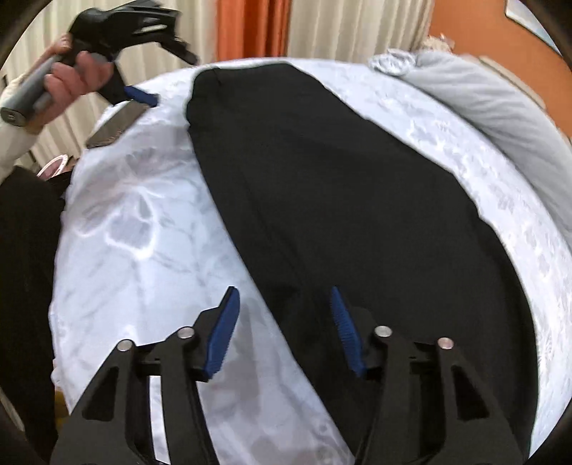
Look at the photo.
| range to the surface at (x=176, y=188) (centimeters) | 18 |
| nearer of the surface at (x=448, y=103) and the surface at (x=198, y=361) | surface at (x=198, y=361) |
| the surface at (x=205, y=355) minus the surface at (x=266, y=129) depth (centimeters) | -15 |
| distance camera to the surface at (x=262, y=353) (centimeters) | 11 |
